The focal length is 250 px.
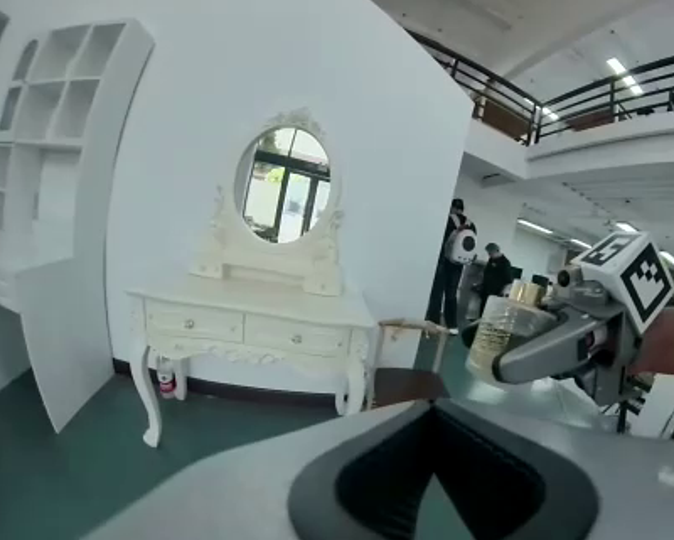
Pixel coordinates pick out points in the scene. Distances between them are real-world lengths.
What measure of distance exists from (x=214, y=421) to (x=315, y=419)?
62.6 cm

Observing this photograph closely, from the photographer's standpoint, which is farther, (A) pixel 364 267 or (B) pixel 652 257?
(A) pixel 364 267

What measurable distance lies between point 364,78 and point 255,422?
2.13m

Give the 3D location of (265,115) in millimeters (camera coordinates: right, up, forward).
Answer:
(-423, 818, 1321)

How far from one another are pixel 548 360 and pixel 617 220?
6.00 meters

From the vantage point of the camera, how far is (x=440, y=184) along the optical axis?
57.60 inches

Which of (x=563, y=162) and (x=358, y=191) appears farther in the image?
(x=563, y=162)

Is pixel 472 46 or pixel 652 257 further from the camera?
pixel 472 46

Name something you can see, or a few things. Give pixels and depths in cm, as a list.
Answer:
- bottle (504, 328): 16.6 cm

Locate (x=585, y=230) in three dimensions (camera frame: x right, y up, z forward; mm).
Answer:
(5343, 996, 3822)

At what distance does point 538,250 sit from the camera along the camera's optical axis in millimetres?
4510

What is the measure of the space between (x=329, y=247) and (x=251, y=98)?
3.057ft

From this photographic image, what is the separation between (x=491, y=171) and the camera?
3.43 metres

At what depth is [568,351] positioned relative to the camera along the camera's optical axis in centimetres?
13.2

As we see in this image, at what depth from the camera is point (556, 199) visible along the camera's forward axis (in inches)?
134.98

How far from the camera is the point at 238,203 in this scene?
1.40m

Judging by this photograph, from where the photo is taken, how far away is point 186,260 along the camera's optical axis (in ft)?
4.75

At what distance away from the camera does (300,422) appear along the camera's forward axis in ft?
4.97
